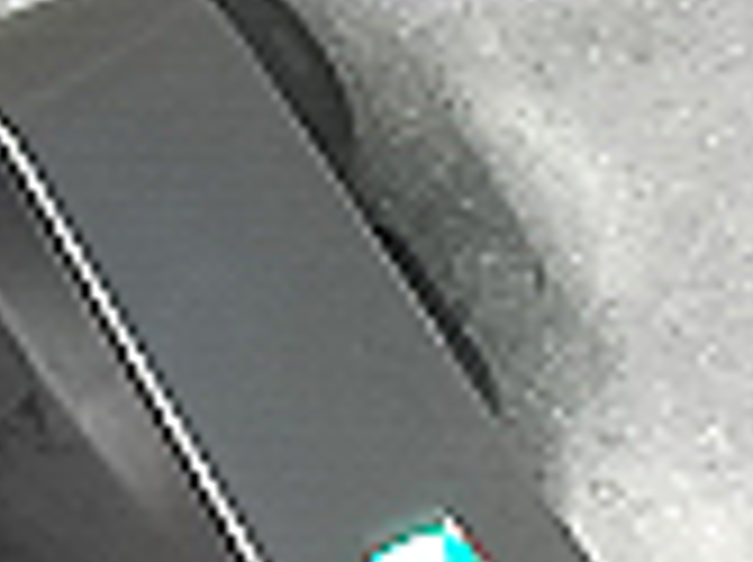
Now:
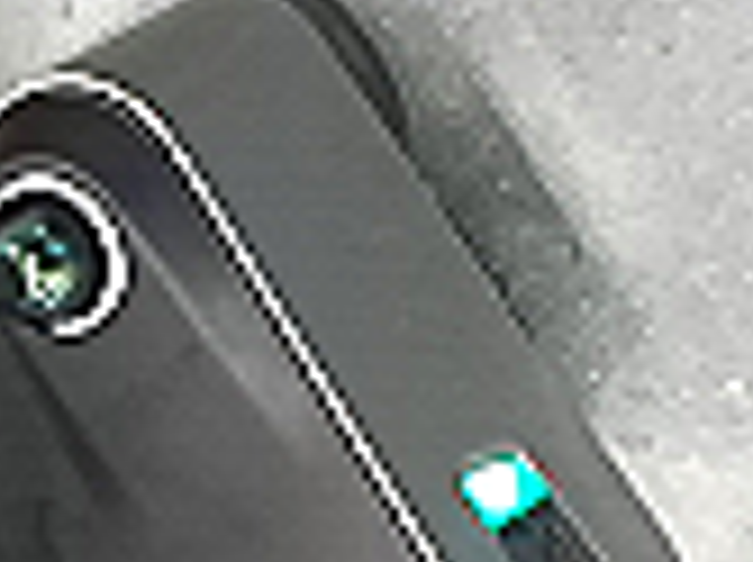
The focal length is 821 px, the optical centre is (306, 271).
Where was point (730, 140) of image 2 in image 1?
[711, 161]
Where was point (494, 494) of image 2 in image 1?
out of view
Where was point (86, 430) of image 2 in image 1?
out of view
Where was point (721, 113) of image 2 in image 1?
[702, 131]
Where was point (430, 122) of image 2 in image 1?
[384, 135]
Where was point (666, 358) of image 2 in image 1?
[639, 398]
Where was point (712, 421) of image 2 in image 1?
[688, 468]
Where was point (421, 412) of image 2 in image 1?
[320, 480]
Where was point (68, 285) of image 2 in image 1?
out of view
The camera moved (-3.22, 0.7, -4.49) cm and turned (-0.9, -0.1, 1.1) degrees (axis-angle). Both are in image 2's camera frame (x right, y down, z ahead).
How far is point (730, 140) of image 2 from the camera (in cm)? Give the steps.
In image 1: (711, 161)
Lens distortion: small
With the camera's turn undone = (711, 161) rotated by (0.9, 0.1, -1.1) degrees = (711, 140)
Parallax in x = 711 - 730 = -19 px
Pixels from centre = 711 - 306 = 405 px
Depth = (focal length × move right - pixels from centre × move ahead) / parallax = (821 × (-3.22) - 405 × (-4.49)) / (-19) = (-2643.62 - (-1818.45)) / (-19) = -825.17 / (-19) = 43.4 cm
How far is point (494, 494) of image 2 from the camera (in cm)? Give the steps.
In image 1: out of view, so can't triangulate
Depth by eye ≈ 27.5 cm
